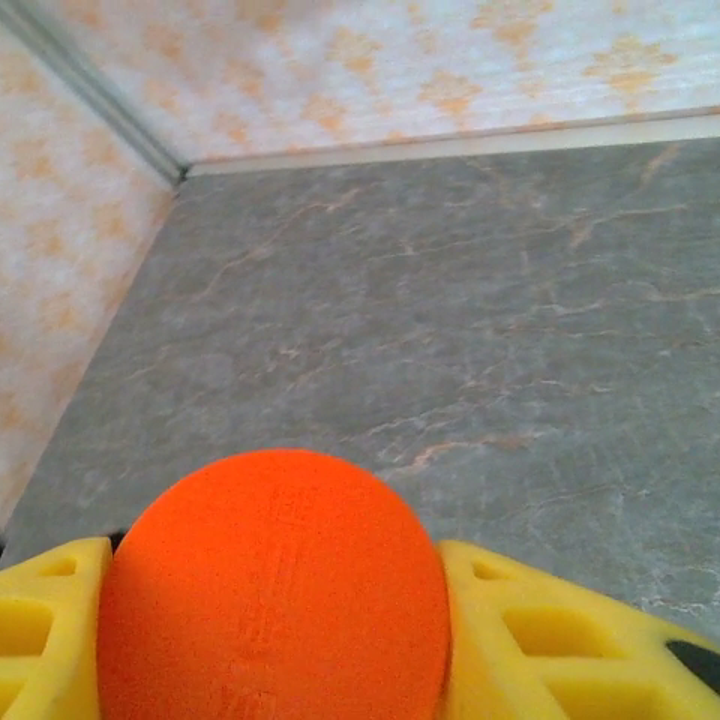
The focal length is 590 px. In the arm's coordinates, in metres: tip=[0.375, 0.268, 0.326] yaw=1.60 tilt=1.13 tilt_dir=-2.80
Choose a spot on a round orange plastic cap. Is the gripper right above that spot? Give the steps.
Round orange plastic cap: at (273, 591)
Going straight down, the gripper lands at: (284, 575)
Offset right in the image: about 0.011 m
Offset up in the image: about -0.006 m
Image right, in the arm's axes = (cos(yaw), sin(yaw)) = (cos(1.60), sin(1.60)) = (-0.029, 1.000)
Image up, in the arm's axes = (-sin(yaw), cos(yaw)) = (-1.000, -0.029)
Move = offset right * image right + offset up * image up = 0.011 * (-0.029, 1.000) + (-0.006) * (-1.000, -0.029) = (0.006, 0.011) m
Target = tip + move = (0.375, 0.268) + (0.006, 0.011) = (0.381, 0.279) m
Distance to move = sqrt(0.006^2 + 0.011^2) = 0.013 m
Lined up (within 0.02 m)? 0.013 < 0.02, so yes
